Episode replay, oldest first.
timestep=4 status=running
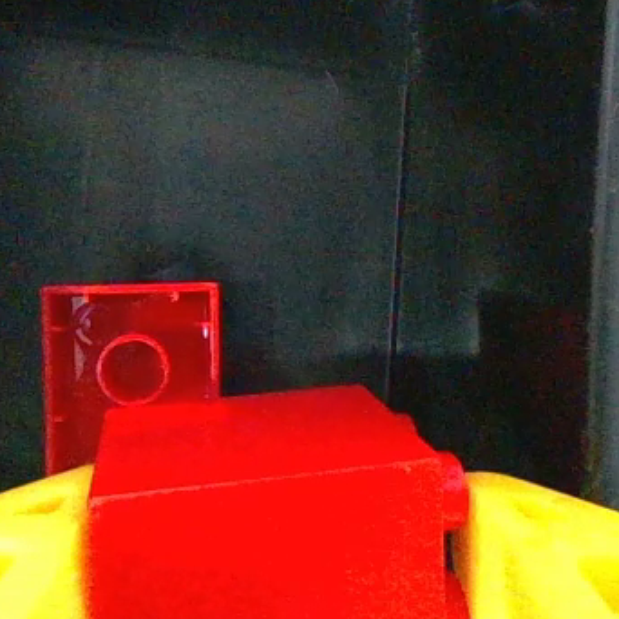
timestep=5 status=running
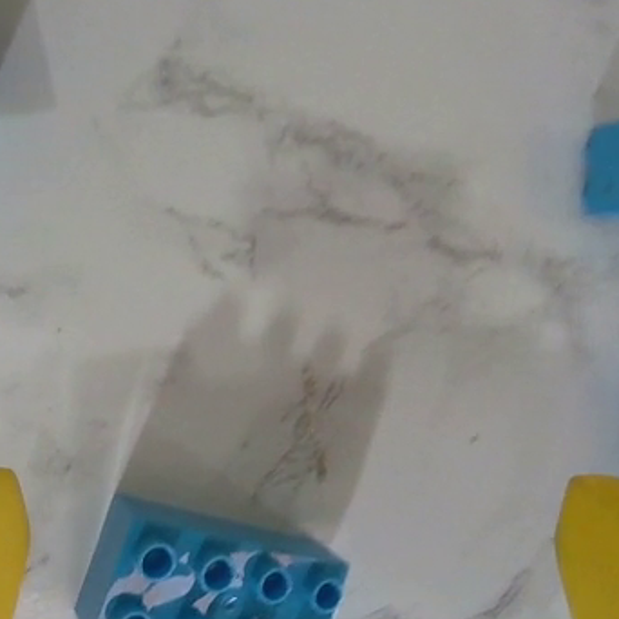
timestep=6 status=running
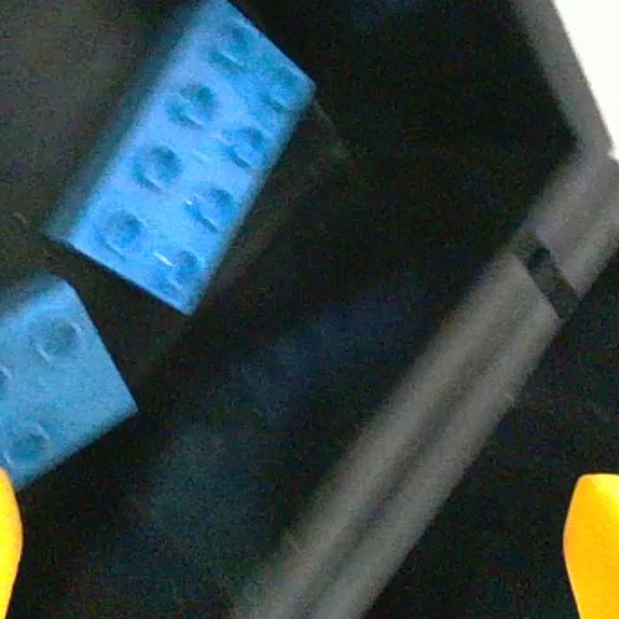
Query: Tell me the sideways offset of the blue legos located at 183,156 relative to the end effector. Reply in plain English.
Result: I'd say 2.5 centimetres to the left.
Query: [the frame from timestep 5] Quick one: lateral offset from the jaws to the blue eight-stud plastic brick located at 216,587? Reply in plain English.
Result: That's 1.8 centimetres to the left.
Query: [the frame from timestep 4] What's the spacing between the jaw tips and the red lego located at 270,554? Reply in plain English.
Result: 1.7 centimetres from the fingertips.
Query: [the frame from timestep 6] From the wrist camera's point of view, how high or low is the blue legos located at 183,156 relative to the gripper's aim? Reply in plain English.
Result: Jog 2.1 centimetres up.
